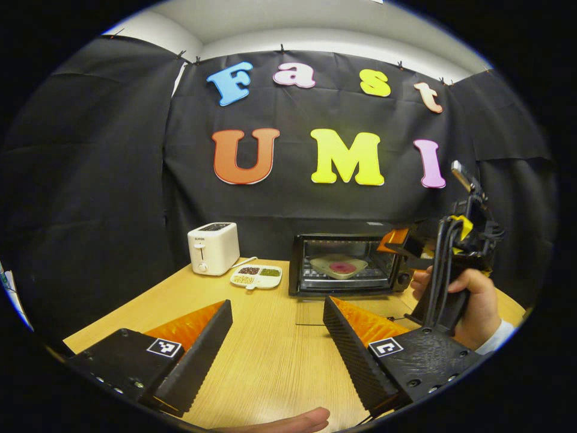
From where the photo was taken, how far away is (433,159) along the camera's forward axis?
2.321ft

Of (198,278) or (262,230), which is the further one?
(262,230)

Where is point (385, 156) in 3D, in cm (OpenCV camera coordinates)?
(44.8, -31.2, 76.3)

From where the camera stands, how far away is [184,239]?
82.5 cm

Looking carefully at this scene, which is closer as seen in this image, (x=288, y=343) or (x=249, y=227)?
(x=288, y=343)

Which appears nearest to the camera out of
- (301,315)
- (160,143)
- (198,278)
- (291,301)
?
(301,315)

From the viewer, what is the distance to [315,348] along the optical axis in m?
0.266

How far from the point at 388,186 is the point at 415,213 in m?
0.196

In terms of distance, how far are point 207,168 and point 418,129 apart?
42.10 inches

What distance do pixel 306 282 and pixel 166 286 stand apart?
399mm

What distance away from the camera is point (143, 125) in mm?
561

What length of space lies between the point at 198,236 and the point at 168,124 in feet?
2.209

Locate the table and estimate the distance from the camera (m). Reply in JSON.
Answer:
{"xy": [264, 355], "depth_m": 0.245}

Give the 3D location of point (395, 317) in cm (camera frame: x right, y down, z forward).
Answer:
(25.3, 26.2, 33.6)

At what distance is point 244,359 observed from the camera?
228 millimetres

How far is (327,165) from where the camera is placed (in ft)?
2.546

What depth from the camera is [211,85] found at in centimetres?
74.0

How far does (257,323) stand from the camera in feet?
1.128
